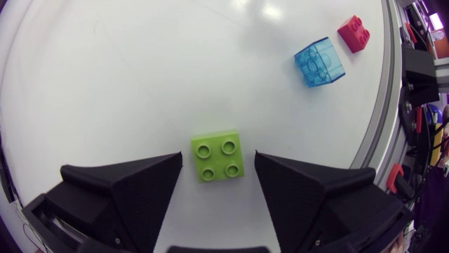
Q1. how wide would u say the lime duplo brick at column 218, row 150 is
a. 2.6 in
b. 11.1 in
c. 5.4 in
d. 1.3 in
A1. d

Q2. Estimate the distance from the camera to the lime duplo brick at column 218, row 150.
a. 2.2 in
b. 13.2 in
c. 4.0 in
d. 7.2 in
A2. c

